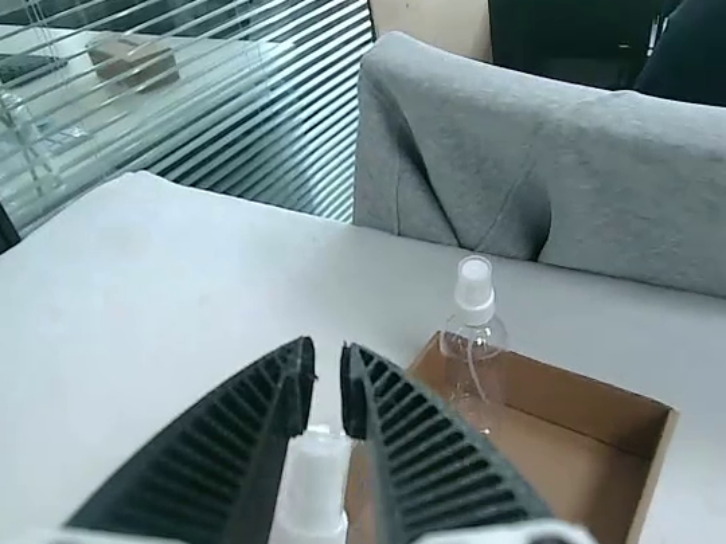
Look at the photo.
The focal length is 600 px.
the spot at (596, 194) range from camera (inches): 21.5
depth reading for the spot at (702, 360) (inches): 20.5
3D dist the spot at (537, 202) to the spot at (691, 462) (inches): 10.3
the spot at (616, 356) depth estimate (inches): 21.0
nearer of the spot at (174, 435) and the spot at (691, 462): spot at (174, 435)
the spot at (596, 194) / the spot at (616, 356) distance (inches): 5.7
